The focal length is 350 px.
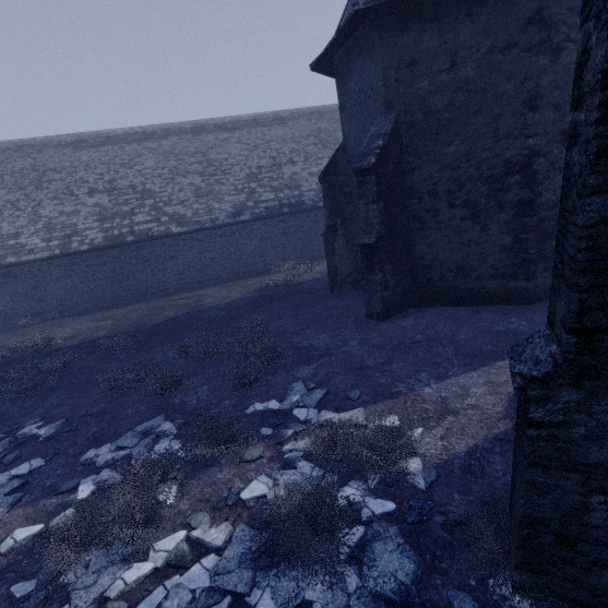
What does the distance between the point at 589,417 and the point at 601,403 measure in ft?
0.42

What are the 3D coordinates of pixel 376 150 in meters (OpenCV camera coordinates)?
(1.76, -3.71, 8.51)

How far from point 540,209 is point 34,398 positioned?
1311cm

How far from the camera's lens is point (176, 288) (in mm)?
18796

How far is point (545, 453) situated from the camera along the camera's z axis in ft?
7.83

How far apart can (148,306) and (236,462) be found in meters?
12.9

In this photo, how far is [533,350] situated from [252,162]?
21.3 meters

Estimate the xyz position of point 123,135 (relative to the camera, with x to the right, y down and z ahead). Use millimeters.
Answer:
(-10766, -10064, 21889)

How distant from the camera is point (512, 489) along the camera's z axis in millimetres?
3092

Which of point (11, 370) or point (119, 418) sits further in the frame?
point (11, 370)

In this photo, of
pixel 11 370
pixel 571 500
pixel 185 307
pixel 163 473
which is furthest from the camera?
pixel 185 307

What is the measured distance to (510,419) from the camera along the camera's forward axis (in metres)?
5.06

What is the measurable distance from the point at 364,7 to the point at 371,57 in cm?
123

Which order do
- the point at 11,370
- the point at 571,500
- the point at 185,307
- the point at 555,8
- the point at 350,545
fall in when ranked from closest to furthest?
the point at 571,500
the point at 350,545
the point at 555,8
the point at 11,370
the point at 185,307

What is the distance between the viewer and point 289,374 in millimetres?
7673

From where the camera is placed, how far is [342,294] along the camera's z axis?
12.8m

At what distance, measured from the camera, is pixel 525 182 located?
8.04 metres

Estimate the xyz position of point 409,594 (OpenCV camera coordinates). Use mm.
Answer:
(982, 2687, 3098)

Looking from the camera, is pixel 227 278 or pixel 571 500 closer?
pixel 571 500

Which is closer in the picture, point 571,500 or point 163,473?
point 571,500

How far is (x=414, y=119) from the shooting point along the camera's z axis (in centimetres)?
859

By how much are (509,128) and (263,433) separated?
838 centimetres

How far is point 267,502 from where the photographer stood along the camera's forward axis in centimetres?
441
